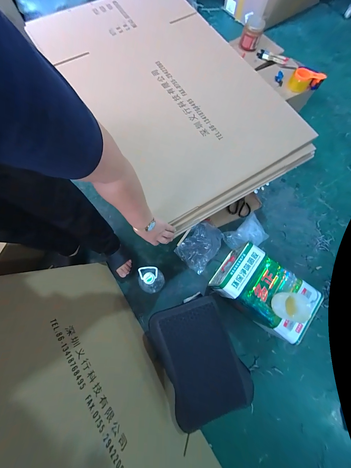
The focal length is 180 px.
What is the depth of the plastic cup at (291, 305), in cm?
64.3
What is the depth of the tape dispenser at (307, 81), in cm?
92.9
